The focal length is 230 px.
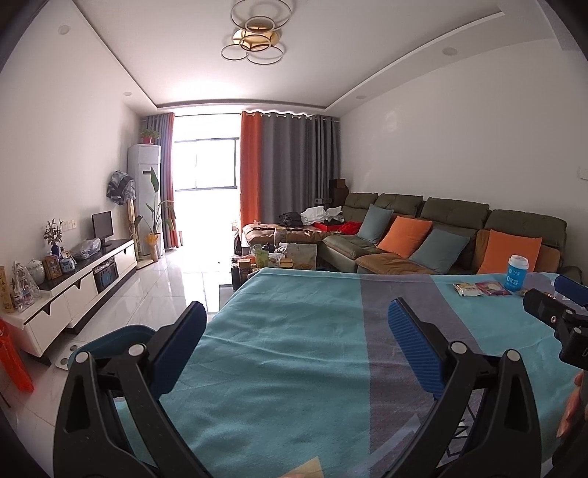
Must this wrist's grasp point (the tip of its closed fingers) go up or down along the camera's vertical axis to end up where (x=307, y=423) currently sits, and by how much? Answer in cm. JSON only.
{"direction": "down", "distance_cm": 12.2}

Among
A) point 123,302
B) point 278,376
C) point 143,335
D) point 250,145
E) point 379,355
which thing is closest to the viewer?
point 278,376

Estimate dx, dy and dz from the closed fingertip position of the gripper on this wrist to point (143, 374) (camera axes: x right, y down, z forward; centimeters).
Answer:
(-5.2, 1.2, -7.8)

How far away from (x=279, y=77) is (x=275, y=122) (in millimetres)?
1136

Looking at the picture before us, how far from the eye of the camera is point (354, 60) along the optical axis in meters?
1.790

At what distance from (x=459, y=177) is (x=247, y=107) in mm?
3115

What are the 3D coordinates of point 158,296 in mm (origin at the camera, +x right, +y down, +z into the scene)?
(-1301, 552, 1759)

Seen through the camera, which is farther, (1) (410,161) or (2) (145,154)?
(2) (145,154)

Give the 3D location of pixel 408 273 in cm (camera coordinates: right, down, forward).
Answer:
(71.8, 23.9, 133.9)

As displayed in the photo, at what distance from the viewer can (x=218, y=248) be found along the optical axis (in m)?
3.375

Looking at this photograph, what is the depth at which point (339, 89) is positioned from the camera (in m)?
2.631

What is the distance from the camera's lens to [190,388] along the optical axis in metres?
0.165

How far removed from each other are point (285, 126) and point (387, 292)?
3.657 metres

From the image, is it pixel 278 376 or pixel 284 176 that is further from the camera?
pixel 284 176

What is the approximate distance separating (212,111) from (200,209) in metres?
1.651

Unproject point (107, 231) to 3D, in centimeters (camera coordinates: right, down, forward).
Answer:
(-221.7, -6.0, 193.8)

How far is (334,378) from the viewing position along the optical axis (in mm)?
197

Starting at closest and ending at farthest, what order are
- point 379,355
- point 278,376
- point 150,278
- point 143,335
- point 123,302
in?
point 278,376 < point 379,355 < point 143,335 < point 123,302 < point 150,278

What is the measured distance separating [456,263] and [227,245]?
3119 mm

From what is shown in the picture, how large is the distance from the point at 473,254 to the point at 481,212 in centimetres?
34.5

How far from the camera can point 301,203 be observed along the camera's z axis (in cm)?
376.4

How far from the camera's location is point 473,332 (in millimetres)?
235

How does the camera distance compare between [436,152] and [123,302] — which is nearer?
[123,302]

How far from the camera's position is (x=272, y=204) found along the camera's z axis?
3.635 meters

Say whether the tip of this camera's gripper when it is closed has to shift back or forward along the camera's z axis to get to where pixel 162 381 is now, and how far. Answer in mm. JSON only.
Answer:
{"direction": "back", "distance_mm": 73}

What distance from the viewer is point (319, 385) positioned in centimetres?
18.9

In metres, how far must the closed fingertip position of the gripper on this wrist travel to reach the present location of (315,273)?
0.344
